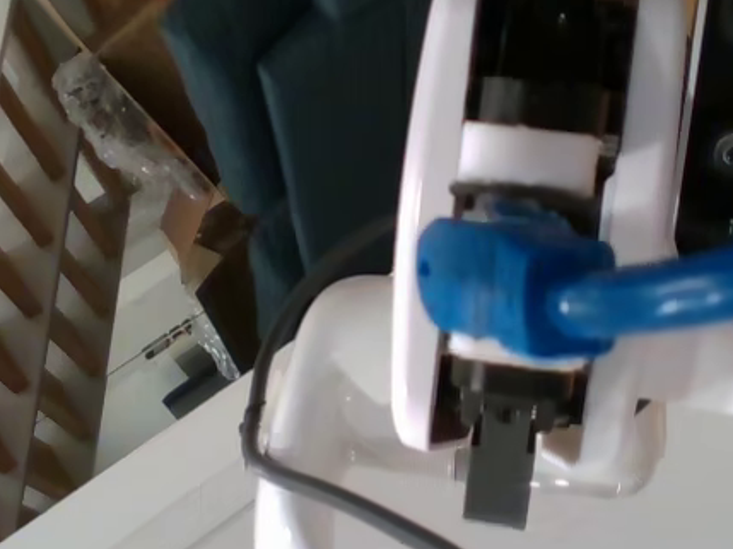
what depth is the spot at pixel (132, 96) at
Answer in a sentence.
Seen from the camera, the spot at pixel (132, 96) lies at a depth of 127.2 in.
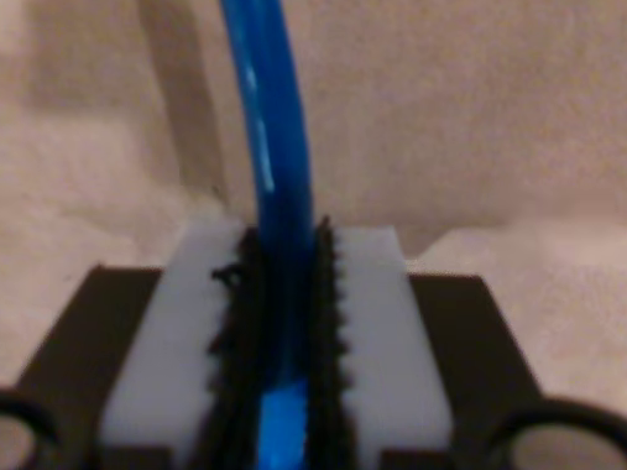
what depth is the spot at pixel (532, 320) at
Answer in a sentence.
Seen from the camera, the spot at pixel (532, 320) lies at a depth of 4.5 in.
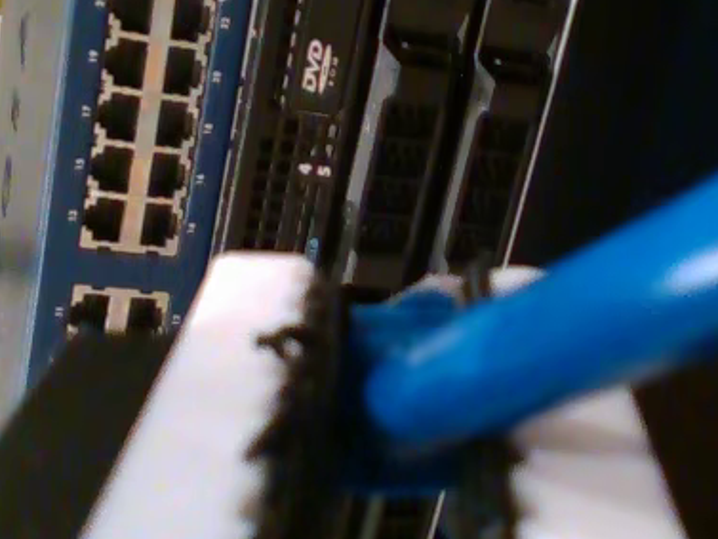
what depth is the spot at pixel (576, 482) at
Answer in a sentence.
Seen from the camera, the spot at pixel (576, 482) lies at a depth of 2.9 in.
